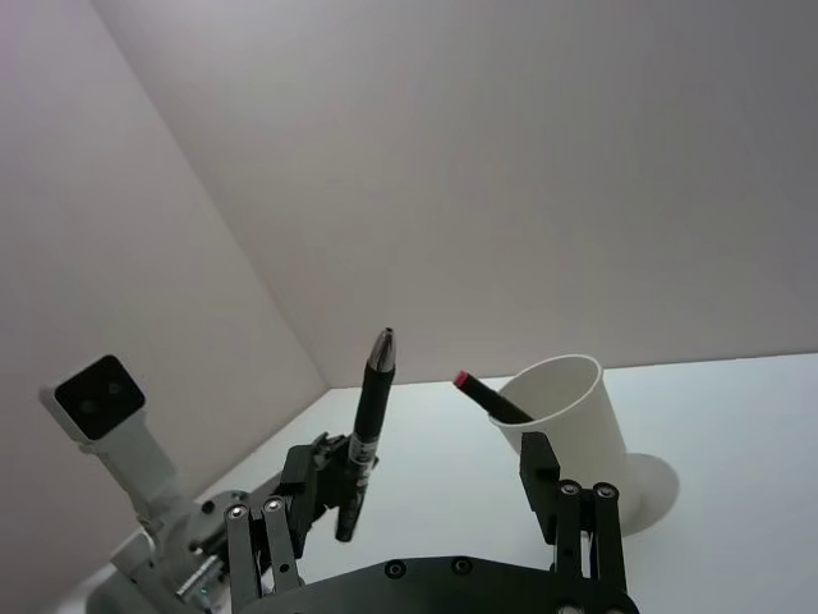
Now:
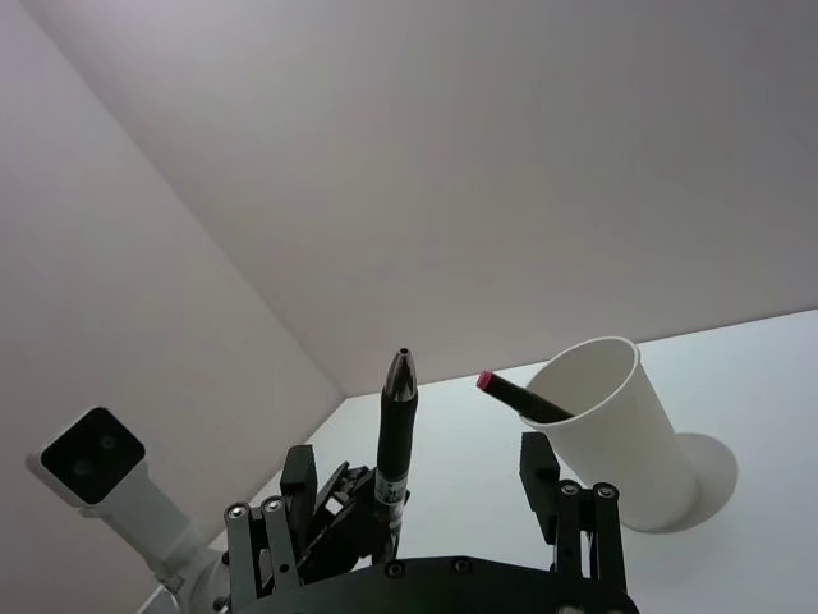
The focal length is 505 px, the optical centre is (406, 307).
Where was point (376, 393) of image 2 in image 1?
[358, 386]
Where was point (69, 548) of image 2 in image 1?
[45, 495]
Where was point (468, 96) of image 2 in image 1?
[480, 117]
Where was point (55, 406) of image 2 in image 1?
[49, 357]
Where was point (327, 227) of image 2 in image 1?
[332, 220]
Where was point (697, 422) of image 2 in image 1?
[649, 443]
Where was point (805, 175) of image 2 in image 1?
[772, 231]
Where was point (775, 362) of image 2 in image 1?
[726, 397]
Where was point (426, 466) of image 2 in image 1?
[397, 458]
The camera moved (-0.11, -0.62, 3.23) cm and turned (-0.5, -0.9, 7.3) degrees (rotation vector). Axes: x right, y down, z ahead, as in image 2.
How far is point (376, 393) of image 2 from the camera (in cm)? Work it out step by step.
In image 1: (358, 386)
Lens distortion: small
Without the rotation = (358, 386) rotated by (0.5, 0.9, -7.3) degrees = (376, 386)
Parallax in y = 386 − 393 = -7 px, too small to triangulate
Estimated depth ≈ 90.8 cm
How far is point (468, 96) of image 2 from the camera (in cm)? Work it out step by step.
In image 1: (480, 117)
Lens distortion: small
Without the rotation = (480, 117) rotated by (0.5, 0.9, -7.3) degrees = (463, 103)
Parallax in y = 103 − 96 = 7 px, too small to triangulate
Estimated depth ≈ 48.2 cm
